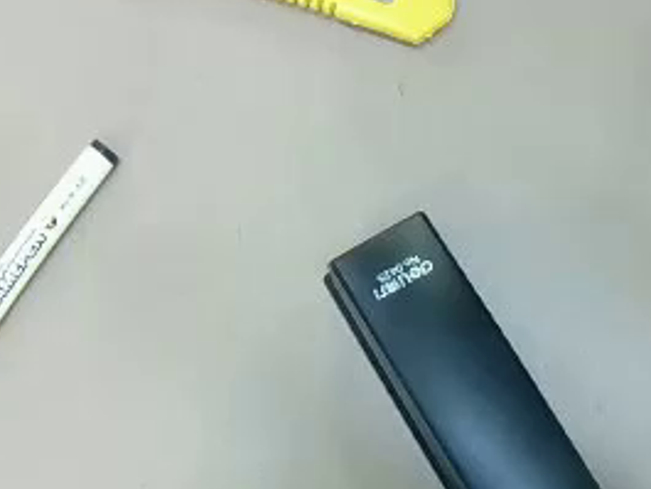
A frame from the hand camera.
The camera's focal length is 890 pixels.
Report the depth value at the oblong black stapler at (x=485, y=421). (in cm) 21.2 cm.
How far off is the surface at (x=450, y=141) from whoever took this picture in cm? 26.2 cm.
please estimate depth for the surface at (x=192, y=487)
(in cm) 24.6 cm.
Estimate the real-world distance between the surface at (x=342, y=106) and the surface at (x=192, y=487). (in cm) 12.0 cm.
